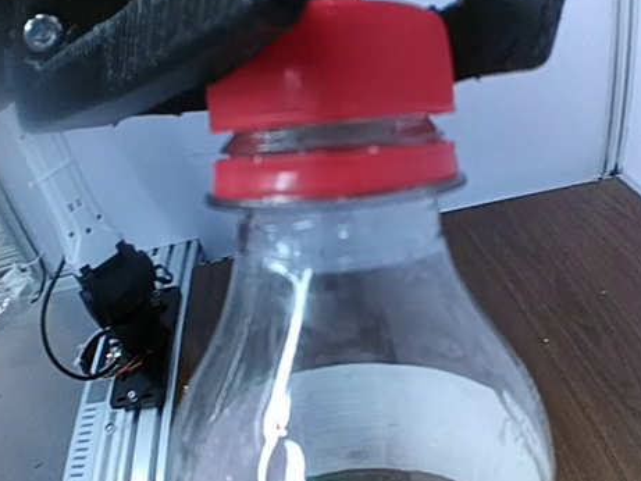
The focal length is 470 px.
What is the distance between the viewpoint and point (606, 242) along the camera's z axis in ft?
1.82

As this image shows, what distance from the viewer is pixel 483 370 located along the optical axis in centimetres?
6.1

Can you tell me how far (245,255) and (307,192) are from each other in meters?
0.01

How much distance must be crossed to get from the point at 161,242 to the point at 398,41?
0.74 meters

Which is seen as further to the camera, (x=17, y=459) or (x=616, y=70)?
(x=616, y=70)

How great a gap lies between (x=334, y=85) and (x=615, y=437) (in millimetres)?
439

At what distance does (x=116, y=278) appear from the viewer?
1.532 ft

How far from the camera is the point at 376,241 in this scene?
6.0 centimetres

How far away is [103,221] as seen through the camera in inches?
17.99

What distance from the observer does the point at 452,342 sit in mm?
61

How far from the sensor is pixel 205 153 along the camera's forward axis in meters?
0.67

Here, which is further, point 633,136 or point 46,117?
point 633,136

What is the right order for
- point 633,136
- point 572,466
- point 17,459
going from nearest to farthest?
point 572,466
point 17,459
point 633,136

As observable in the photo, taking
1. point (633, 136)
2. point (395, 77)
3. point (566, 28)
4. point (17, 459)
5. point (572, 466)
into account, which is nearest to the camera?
point (395, 77)

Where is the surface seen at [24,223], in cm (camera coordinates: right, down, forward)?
(-48.4, -2.8, 66.8)

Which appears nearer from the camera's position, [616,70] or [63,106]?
[63,106]

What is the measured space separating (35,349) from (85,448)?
0.22m

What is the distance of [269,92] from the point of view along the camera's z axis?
0.05 meters

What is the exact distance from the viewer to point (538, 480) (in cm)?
5.7

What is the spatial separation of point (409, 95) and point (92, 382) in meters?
0.59

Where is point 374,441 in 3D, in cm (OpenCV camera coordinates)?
(0.6, 2.5, 5.5)

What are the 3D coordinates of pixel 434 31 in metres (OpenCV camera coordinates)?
(0.014, -0.027, 0.054)

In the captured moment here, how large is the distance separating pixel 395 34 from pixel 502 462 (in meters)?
0.06
